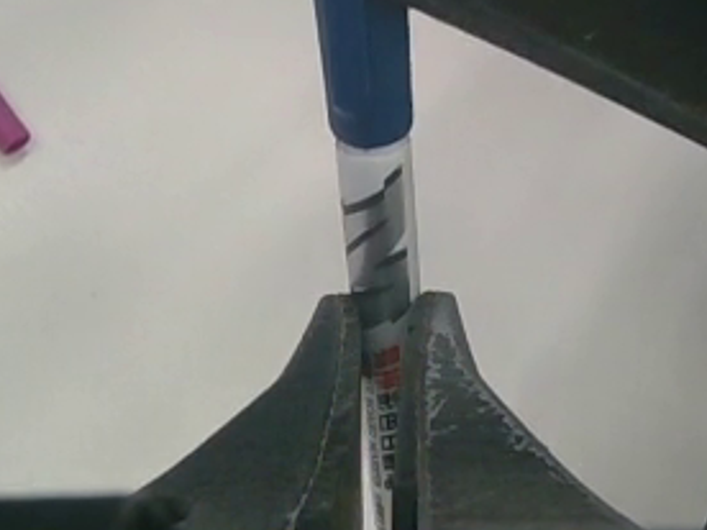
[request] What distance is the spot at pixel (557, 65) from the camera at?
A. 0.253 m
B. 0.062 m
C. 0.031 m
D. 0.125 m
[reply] D
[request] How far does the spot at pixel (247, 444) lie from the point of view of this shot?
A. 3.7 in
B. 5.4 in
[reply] A
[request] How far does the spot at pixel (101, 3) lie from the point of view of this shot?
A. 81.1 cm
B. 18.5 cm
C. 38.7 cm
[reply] C
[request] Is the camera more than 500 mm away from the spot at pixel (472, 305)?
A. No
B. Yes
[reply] A
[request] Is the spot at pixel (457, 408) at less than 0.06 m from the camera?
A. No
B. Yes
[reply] A
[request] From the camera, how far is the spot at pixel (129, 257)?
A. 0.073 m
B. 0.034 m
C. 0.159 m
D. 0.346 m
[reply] D
